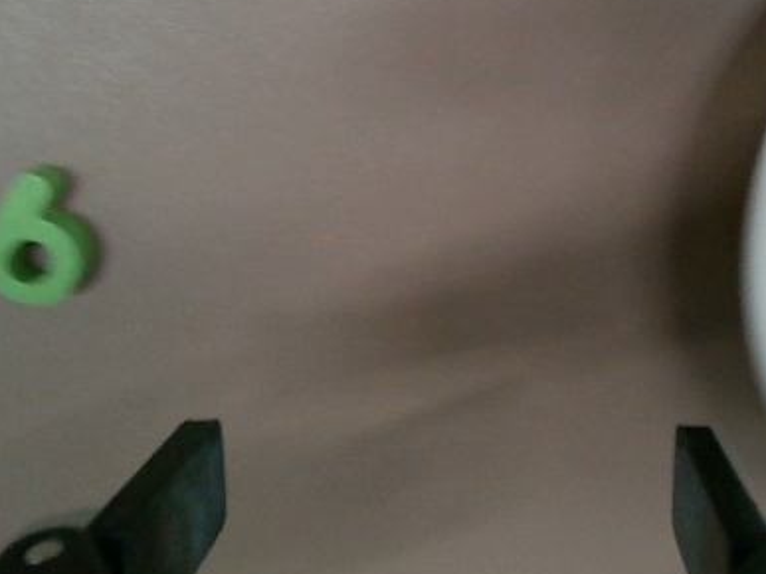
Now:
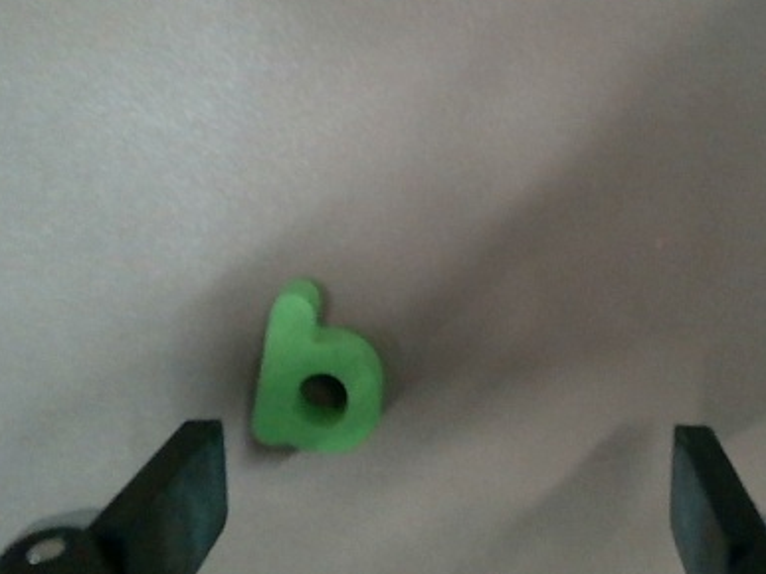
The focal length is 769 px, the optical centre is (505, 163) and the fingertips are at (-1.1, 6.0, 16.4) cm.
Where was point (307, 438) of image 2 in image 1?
[5, 285]
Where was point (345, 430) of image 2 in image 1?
[40, 290]
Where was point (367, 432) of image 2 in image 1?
[56, 297]
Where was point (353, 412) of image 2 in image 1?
[52, 280]
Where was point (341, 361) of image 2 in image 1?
[59, 239]
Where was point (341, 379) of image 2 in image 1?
[53, 252]
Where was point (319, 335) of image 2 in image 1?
[48, 214]
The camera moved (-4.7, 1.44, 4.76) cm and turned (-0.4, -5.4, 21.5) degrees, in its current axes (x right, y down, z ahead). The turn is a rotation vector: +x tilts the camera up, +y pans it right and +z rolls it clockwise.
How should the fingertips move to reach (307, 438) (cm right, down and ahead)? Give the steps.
Same point in image 1: (5, 285)
Lens distortion: small
Without the rotation = (5, 285) rotated by (0.4, 5.4, -21.5) degrees = (174, 426)
Disparity in x = 174 - 307 = -133 px
Pixels from centre = 174 - 505 = -331 px
Depth = (focal length * move right - pixels from centre * move ahead) / disparity = (769 * (-4.7) - (-331) * 4.76) / (-133) = (-3614.3 - (-1575.56)) / (-133) = -2038.74 / (-133) = 15.3 cm
Right of the camera = (x - centre x) * depth / focal length = (307 - 505) * 15.3 / 769 = -3.9 cm
Down from the camera = (y - centre y) * depth / focal length = (438 - 163) * 15.3 / 769 = 5.5 cm
Offset = (right, down, depth) - fingertips = (-3.9, 5.5, 15.3) - (-1.1, 6.0, 16.4) = (-2.8, -0.5, -1.1) cm
Would closing now pinch that exact spot? maybe
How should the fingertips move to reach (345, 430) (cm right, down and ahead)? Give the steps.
Same point in image 1: (40, 290)
Lens distortion: small
Without the rotation = (40, 290) rotated by (0.4, 5.4, -21.5) degrees = (206, 420)
Disparity in x = 206 - 345 = -139 px
Pixels from centre = 206 - 505 = -299 px
Depth = (focal length * move right - pixels from centre * move ahead) / disparity = (769 * (-4.7) - (-299) * 4.76) / (-139) = (-3614.3 - (-1423.24)) / (-139) = -2191.06 / (-139) = 15.8 cm
Right of the camera = (x - centre x) * depth / focal length = (345 - 505) * 15.8 / 769 = -3.3 cm
Down from the camera = (y - centre y) * depth / focal length = (430 - 163) * 15.8 / 769 = 5.5 cm
Offset = (right, down, depth) - fingertips = (-3.3, 5.5, 15.8) - (-1.1, 6.0, 16.4) = (-2.2, -0.5, -0.6) cm
Would closing now pinch that exact spot? maybe
